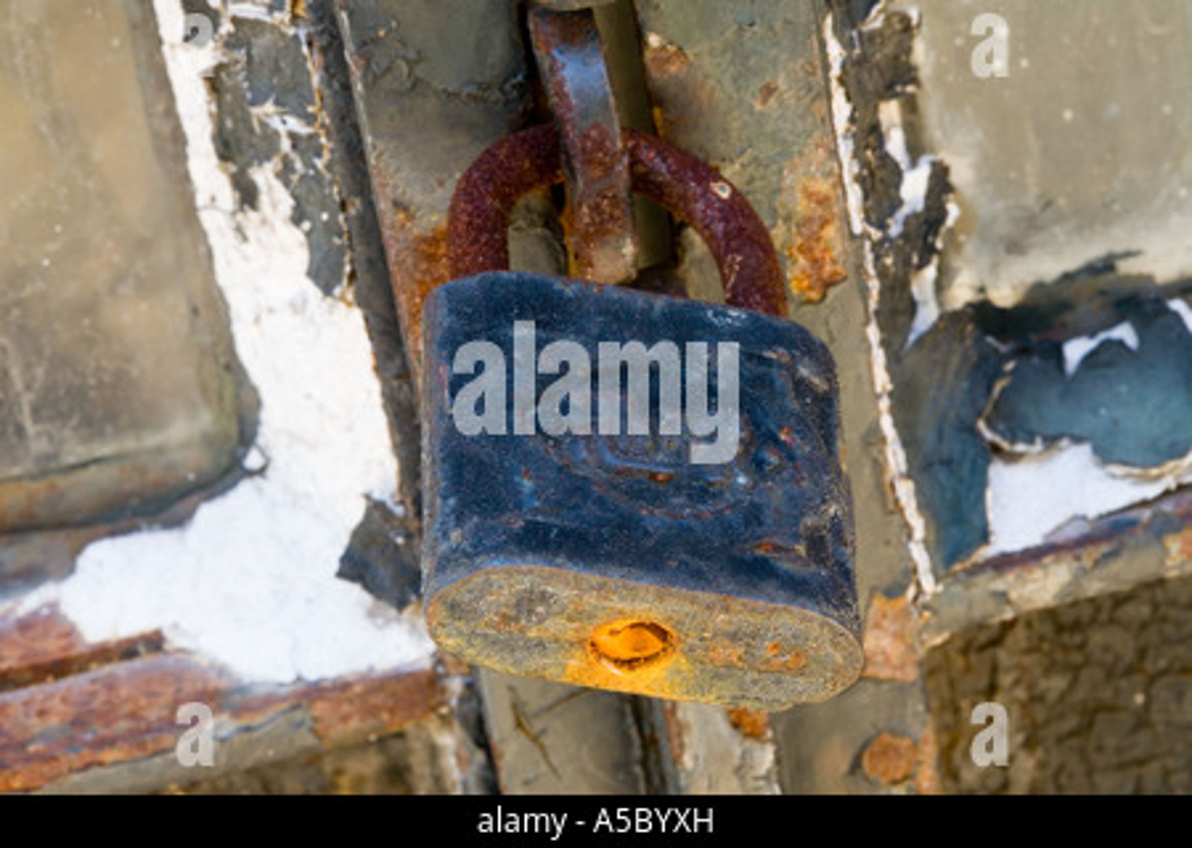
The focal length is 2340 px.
The padlock located at (634, 462) width? (Unit: inches)
Answer:
~2.3 inches
What's the depth of the padlock located at (634, 462) in this frame? (Unit: inches)
Answer:
~11.8 inches
